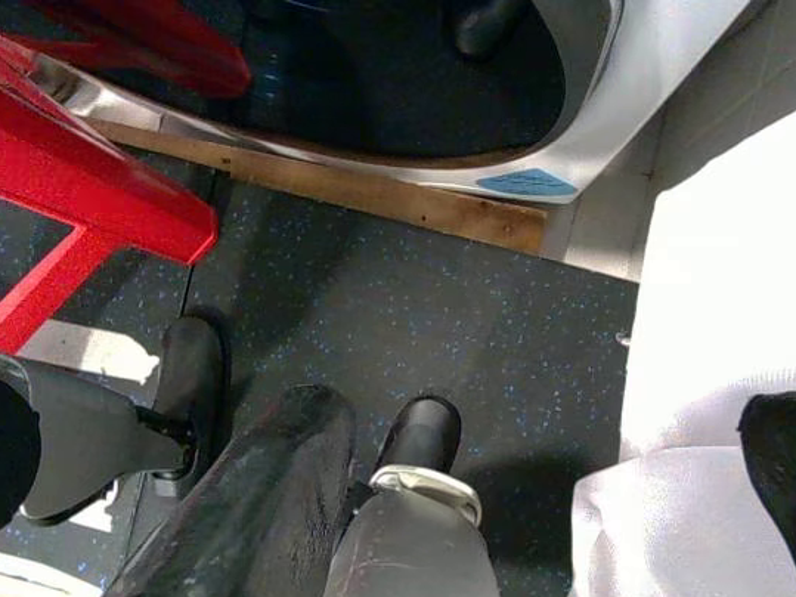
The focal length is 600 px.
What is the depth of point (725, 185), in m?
0.246
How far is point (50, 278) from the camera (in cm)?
49.3
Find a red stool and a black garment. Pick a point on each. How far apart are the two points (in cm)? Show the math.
Red stool: pixel (46, 163), depth ≈ 42.4 cm
Black garment: pixel (9, 421), depth ≈ 29.8 cm
Gap in the image plane ≈ 18.3 cm
Depth gap = 42.4 - 29.8 = 12.6 cm
Straight-line distance = √(gap in the image plane² + depth gap²) = √(18.3² + 12.6²) = 22.2 cm
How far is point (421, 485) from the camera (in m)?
0.306
